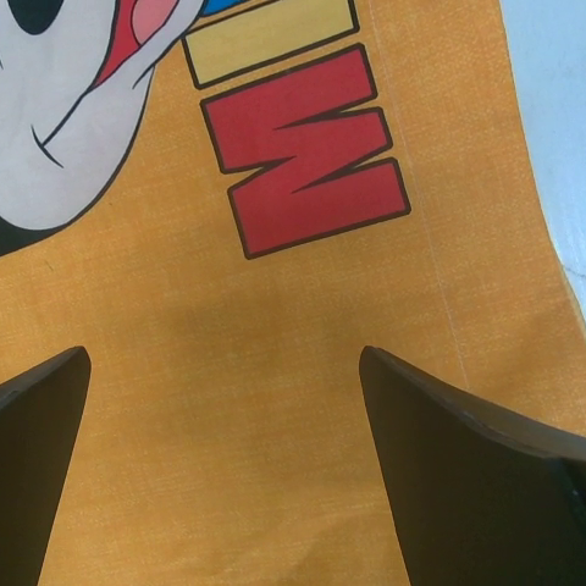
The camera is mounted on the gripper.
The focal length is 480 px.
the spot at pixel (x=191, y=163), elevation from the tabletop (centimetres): 0
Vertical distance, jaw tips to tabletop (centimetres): 7
